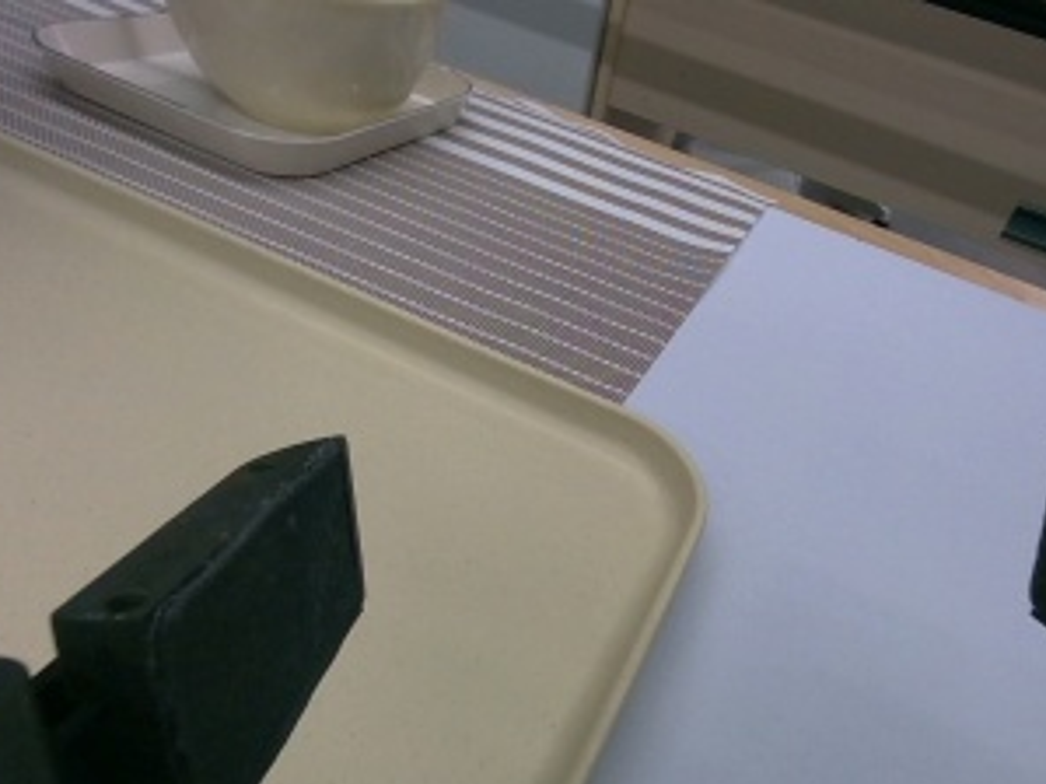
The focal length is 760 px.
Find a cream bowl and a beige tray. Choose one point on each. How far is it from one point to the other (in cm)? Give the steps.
Cream bowl: pixel (316, 61), depth ≈ 30.6 cm
Beige tray: pixel (120, 351), depth ≈ 20.7 cm
Difference across the image ≈ 12.7 cm
Depth difference = 30.6 − 20.7 = 9.9 cm
Total distance = √(difference across the image² + depth difference²) = √(12.7² + 9.9²) = 16.1 cm
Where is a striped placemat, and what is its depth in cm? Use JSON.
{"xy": [536, 236], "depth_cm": 32.2}
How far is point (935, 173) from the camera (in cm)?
132.1
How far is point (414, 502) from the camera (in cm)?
19.0
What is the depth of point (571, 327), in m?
0.274
